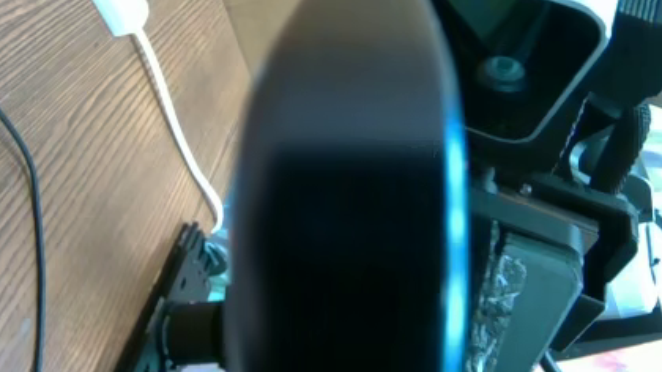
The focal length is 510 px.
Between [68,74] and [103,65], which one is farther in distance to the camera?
[103,65]

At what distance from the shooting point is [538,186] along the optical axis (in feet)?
0.437

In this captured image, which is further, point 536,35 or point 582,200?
point 582,200

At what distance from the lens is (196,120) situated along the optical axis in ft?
2.381

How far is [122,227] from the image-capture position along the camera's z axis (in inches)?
21.03

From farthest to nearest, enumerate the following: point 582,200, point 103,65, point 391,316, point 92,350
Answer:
point 103,65, point 92,350, point 582,200, point 391,316

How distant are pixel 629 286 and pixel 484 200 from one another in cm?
32.4

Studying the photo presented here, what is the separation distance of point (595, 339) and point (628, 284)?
56 millimetres

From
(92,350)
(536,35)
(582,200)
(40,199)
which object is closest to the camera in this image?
(536,35)

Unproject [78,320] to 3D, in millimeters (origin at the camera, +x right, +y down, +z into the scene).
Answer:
(-223, 119, 457)

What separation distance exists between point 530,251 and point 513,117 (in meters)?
0.031

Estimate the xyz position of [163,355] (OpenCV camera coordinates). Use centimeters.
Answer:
(-17.0, 17.1, 52.4)

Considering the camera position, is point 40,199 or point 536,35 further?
point 40,199

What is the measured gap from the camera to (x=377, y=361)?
5.0 cm

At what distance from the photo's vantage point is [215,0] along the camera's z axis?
845mm

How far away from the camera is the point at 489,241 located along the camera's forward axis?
0.116 m

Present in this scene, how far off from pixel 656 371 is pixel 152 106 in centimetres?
147.0

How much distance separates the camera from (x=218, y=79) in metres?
0.816

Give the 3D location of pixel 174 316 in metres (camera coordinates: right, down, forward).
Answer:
(-0.162, 0.134, 0.535)

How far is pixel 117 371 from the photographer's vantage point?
1.623 feet

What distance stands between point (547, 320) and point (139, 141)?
551 mm

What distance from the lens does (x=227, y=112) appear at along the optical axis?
83.3cm
